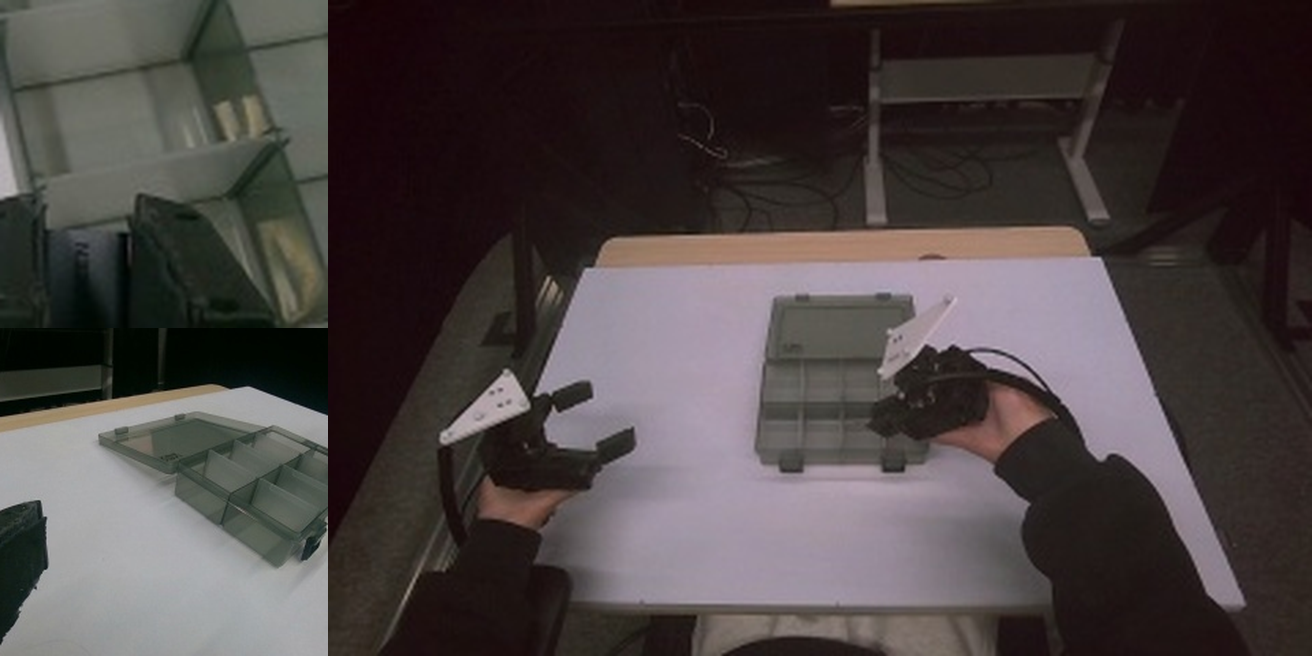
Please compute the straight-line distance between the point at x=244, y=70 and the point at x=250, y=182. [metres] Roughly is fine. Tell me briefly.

About 0.03 m apart.

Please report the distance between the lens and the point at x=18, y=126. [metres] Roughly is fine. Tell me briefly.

It's about 0.18 m away.

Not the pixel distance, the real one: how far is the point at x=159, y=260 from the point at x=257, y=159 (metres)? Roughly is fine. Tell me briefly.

Roughly 0.12 m.

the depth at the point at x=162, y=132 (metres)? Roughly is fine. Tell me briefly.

Depth: 0.23 m.

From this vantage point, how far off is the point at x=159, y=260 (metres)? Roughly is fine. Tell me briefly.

The point at x=159, y=260 sits about 0.09 m away.

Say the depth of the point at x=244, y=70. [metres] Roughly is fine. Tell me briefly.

Depth: 0.20 m.

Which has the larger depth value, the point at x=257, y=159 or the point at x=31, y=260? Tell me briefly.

The point at x=257, y=159.

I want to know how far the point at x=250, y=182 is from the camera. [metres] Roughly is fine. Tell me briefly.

The camera is 0.21 m from the point at x=250, y=182.

